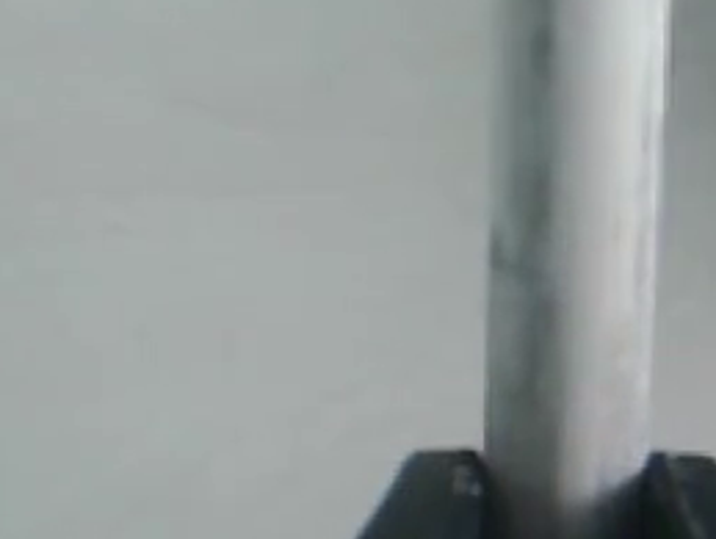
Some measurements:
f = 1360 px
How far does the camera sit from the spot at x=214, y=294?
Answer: 25.0cm
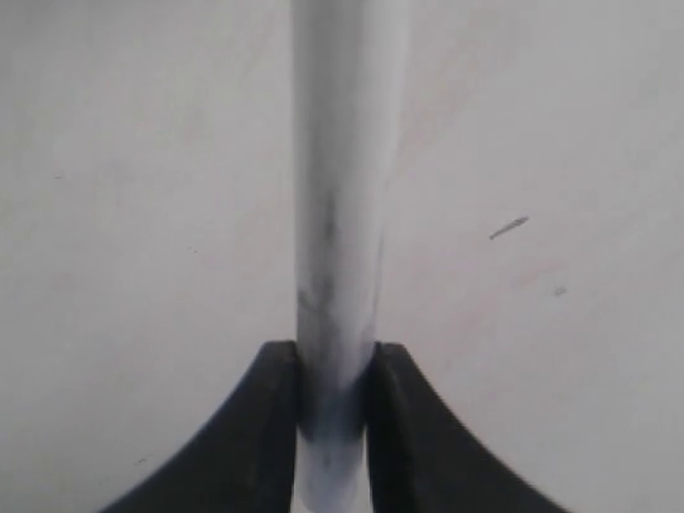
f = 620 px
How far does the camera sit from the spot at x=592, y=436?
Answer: 25.3cm
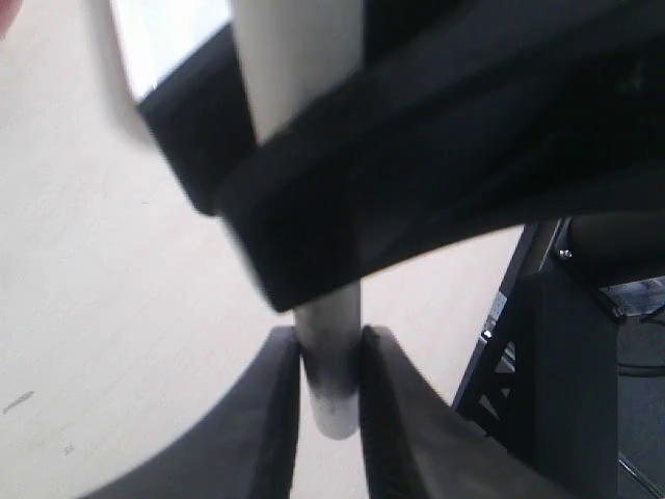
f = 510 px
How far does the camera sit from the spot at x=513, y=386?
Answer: 44.7cm
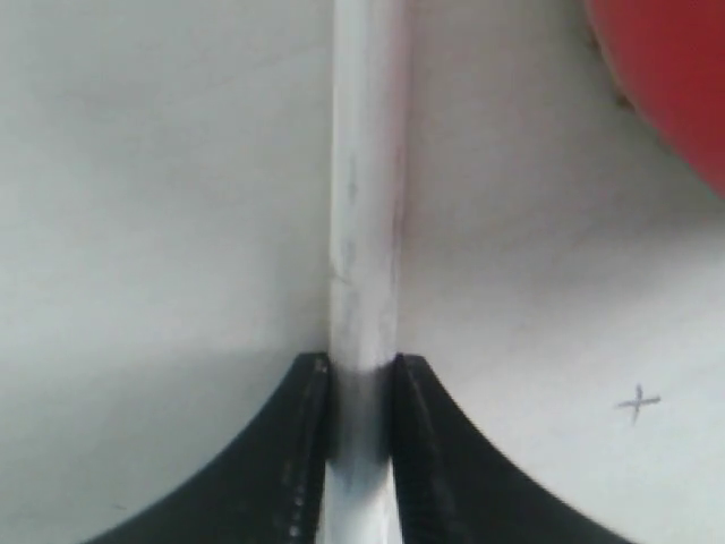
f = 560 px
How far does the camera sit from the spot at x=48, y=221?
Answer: 11.3cm
